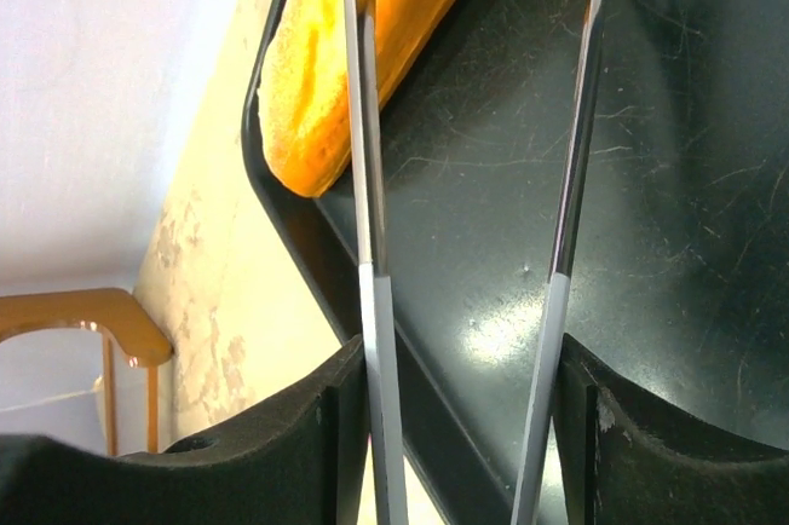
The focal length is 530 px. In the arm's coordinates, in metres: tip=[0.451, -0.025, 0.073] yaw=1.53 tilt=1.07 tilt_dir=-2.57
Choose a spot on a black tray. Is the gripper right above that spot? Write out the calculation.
Black tray: at (773, 293)
Spot straight below the gripper: (579, 321)
Error right in the image ~ 0.062 m
Error up in the image ~ 0.015 m
Image right, in the arm's axes = (cos(yaw), sin(yaw)) = (cos(1.53), sin(1.53)) = (0.041, 0.999)
Image up, in the arm's axes = (-sin(yaw), cos(yaw)) = (-0.999, 0.041)
Move = error right * image right + error up * image up = 0.062 * (0.041, 0.999) + 0.015 * (-0.999, 0.041) = (-0.012, 0.063) m
New position = tip + move = (0.451, -0.025) + (-0.012, 0.063) = (0.439, 0.038) m
Length of the move = sqrt((-0.012)**2 + 0.063**2) = 0.064 m
Lined up (within 0.02 m)? 0.064 >= 0.02, so no
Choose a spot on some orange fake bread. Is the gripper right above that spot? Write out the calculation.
Orange fake bread: at (303, 87)
Spot straight below the gripper: (579, 321)
Error right in the image ~ -0.109 m
Error up in the image ~ 0.095 m
Image right, in the arm's axes = (cos(yaw), sin(yaw)) = (cos(1.53), sin(1.53)) = (0.041, 0.999)
Image up, in the arm's axes = (-sin(yaw), cos(yaw)) = (-0.999, 0.041)
Move = error right * image right + error up * image up = -0.109 * (0.041, 0.999) + 0.095 * (-0.999, 0.041) = (-0.099, -0.105) m
New position = tip + move = (0.451, -0.025) + (-0.099, -0.105) = (0.352, -0.130) m
Length of the move = sqrt((-0.099)**2 + (-0.105)**2) = 0.144 m
Lined up (within 0.02 m)? 0.144 >= 0.02, so no
